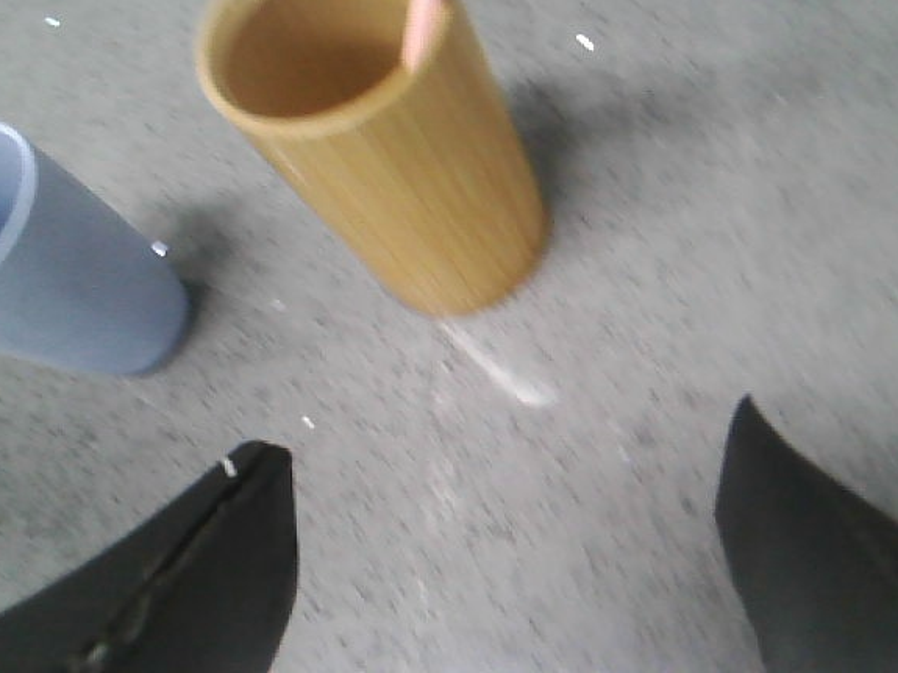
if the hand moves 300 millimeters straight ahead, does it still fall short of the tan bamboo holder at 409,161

no

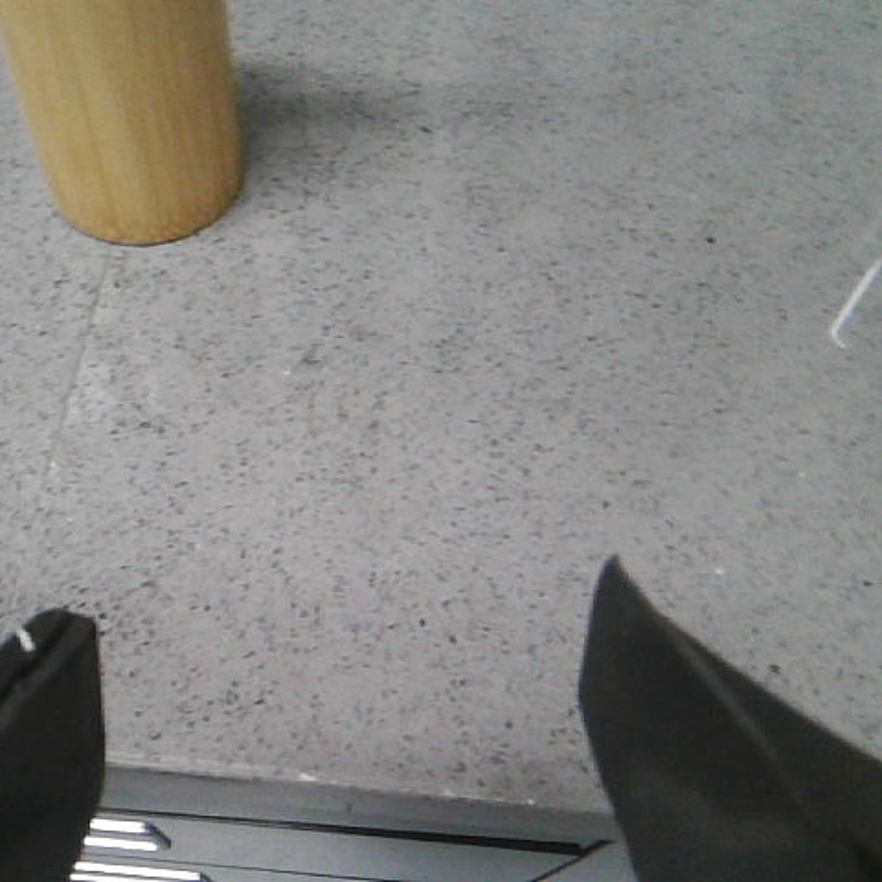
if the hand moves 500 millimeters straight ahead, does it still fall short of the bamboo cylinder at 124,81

no

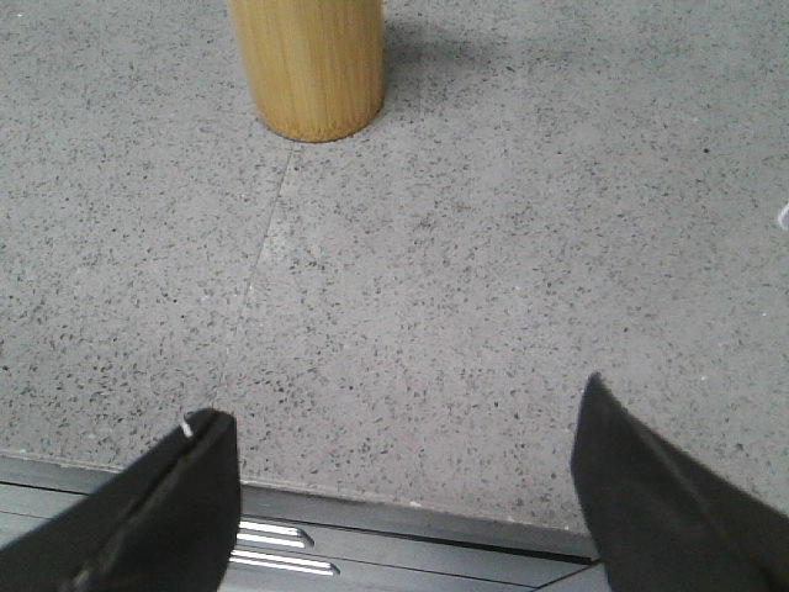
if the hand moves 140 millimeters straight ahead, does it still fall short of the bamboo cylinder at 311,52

yes

